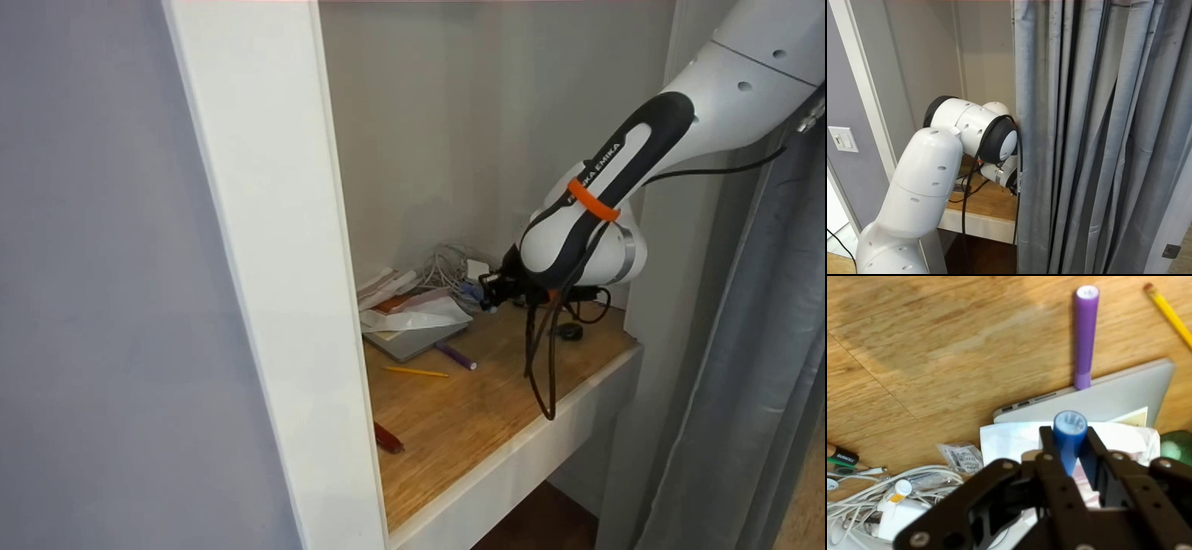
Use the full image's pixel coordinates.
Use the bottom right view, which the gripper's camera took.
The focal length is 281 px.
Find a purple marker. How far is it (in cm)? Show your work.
Pixel: (1086, 337)
Edge pixels: (1072, 336), (1094, 338)
Span in the image = sqrt((1094 - 1072)^2 + (338 - 336)^2) = 22 px
True span ≈ 1.9 cm
Depth = focal length * true span / span in the image = 281 * 1.9 / 22 = 24.3 cm
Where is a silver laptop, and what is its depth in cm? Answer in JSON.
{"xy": [1125, 393], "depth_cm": 33.4}
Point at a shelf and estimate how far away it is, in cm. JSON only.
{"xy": [933, 369], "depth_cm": 26.3}
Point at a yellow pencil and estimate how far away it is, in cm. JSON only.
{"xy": [1176, 320], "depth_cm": 26.5}
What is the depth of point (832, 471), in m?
0.376
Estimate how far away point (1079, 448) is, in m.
0.159
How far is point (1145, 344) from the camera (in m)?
0.291
